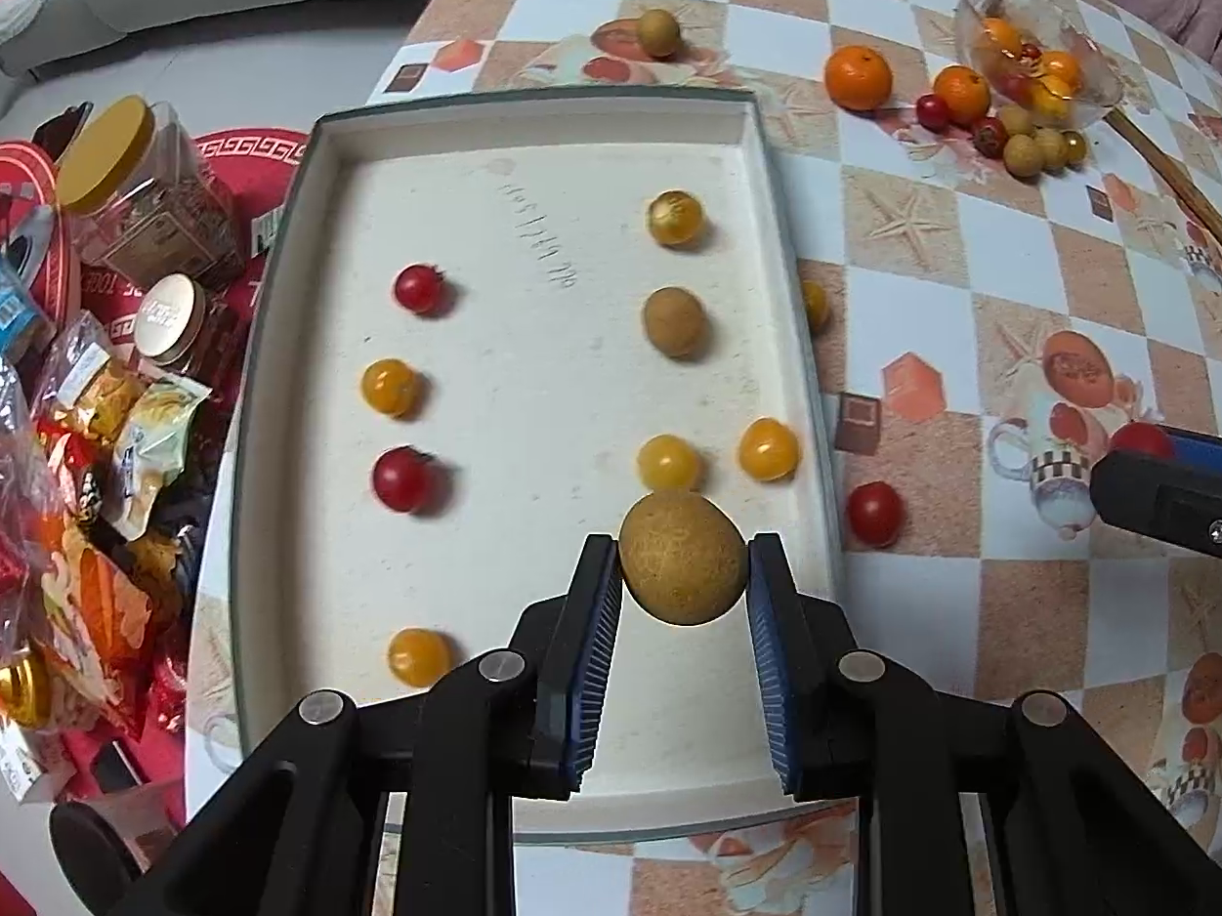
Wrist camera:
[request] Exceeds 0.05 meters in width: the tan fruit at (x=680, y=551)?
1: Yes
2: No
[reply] 2
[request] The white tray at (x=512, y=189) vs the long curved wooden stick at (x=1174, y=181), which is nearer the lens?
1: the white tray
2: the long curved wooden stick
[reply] 1
